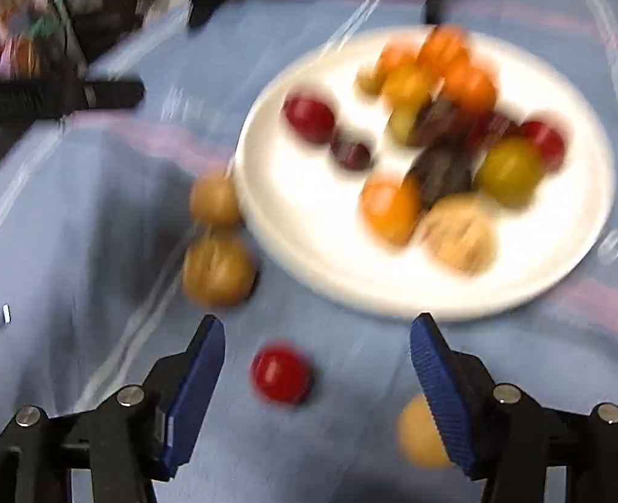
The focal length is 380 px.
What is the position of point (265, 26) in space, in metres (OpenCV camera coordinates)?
(-0.056, -0.277, 0.403)

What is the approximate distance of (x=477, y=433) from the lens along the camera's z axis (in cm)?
6.6

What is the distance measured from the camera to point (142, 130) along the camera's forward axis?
0.339m

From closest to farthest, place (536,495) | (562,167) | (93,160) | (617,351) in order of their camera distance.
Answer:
(536,495)
(617,351)
(562,167)
(93,160)

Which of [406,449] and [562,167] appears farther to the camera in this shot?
[562,167]

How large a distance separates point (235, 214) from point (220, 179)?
0.026 m

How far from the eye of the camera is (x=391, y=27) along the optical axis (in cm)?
35.9

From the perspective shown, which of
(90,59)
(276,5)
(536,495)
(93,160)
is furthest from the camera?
(90,59)

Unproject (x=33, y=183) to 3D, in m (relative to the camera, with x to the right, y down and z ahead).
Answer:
(-0.326, -0.074, 0.350)

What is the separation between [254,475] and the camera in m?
0.170

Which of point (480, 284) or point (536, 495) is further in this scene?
point (480, 284)

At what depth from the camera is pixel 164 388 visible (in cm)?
8.0

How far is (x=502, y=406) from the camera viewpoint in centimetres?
6.9

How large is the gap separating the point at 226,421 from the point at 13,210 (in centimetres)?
36.2

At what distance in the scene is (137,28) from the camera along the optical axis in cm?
120.6

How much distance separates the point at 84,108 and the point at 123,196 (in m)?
0.176

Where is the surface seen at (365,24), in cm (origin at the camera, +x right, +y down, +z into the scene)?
(6.4, -26.1, 37.2)

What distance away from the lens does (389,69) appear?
0.266 meters

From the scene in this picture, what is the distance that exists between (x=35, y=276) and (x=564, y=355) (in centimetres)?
40.4

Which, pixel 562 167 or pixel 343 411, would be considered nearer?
pixel 343 411

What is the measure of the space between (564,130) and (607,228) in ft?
0.232

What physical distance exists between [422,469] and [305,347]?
0.302 ft

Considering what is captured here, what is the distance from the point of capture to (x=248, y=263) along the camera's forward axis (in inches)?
8.50
